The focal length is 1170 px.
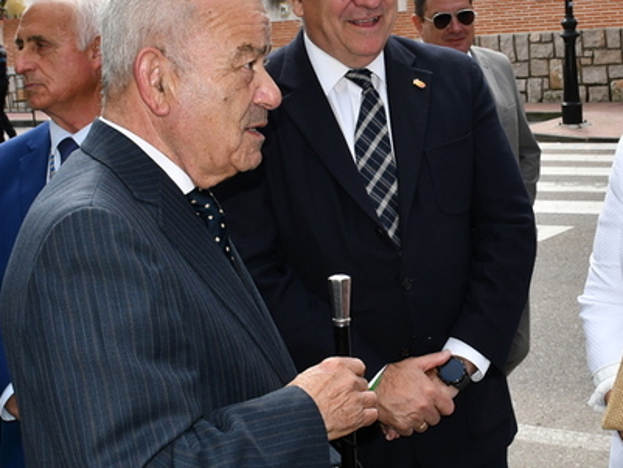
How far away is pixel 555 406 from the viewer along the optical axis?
578cm

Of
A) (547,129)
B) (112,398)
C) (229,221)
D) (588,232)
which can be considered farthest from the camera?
(547,129)

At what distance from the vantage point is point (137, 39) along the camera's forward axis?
2085 mm

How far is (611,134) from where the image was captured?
16.5 metres

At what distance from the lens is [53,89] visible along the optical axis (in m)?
3.47

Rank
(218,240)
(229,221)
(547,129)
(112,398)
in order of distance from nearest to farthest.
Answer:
(112,398)
(218,240)
(229,221)
(547,129)

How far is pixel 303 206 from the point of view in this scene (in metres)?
3.02

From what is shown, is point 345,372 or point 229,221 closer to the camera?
point 345,372

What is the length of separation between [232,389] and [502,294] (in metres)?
1.24

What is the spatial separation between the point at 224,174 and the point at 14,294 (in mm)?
432

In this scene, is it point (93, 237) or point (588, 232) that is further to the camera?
point (588, 232)

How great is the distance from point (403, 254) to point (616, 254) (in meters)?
0.54

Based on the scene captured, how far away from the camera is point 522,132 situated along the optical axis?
16.5 ft

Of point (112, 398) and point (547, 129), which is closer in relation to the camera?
point (112, 398)

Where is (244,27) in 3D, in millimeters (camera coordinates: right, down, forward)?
(-118, -369, 2108)

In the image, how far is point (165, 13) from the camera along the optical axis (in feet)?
6.83

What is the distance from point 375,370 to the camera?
9.83 feet

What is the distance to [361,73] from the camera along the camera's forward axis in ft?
10.3

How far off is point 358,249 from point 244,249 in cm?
29

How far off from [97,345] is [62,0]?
6.48 feet

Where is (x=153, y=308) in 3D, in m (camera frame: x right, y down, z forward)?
(-0.24, 0.11, 1.85)

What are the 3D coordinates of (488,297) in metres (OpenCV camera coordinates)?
(0.46, 0.17, 3.05)

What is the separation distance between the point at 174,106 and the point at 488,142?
1312 millimetres
